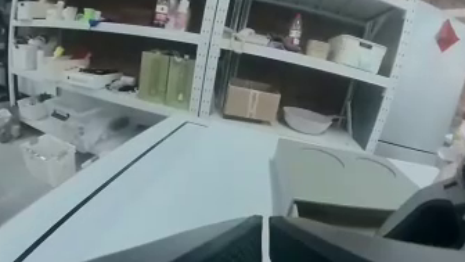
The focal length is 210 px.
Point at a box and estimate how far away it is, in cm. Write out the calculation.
Pixel: (251, 99)
Edge pixels: (227, 96), (278, 104)
Size in pixels = sqrt((278 - 227)**2 + (104 - 96)**2) = 52 px
Physical size ~ 28.0 cm
Depth = focal length * physical size / size in pixels = 210 * 28.0 / 52 = 113.1 cm
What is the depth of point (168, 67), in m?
1.093
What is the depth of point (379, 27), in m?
1.234
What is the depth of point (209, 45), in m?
1.028
